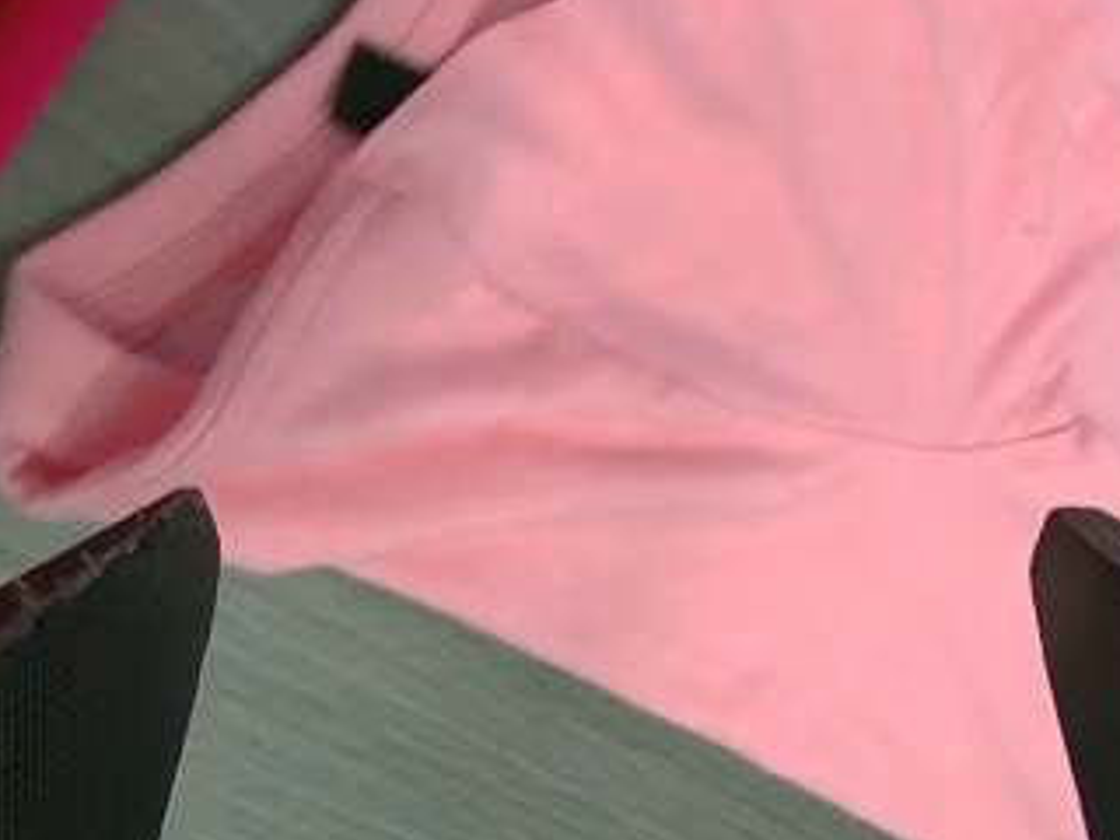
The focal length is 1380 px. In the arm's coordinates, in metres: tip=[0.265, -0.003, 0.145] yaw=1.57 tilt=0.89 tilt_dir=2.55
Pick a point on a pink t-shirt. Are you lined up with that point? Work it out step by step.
Pink t-shirt: at (1016, 215)
Going straight down, the gripper lands at: (268, 367)
Offset right in the image ≈ 0.198 m
Offset up in the image ≈ 0.018 m
Image right, in the arm's axes = (cos(yaw), sin(yaw)) = (cos(1.57), sin(1.57)) = (0.001, 1.000)
Image up, in the arm's axes = (-sin(yaw), cos(yaw)) = (-1.000, 0.001)
Move = offset right · image right + offset up · image up = 0.198 · (0.001, 1.000) + 0.018 · (-1.000, 0.001) = (-0.018, 0.198) m
New position = tip + move = (0.265, -0.003) + (-0.018, 0.198) = (0.247, 0.195) m
Length of the move = √((-0.018)² + 0.198²) = 0.199 m
Lined up (within 0.02 m)? 0.199 ≥ 0.02, so no
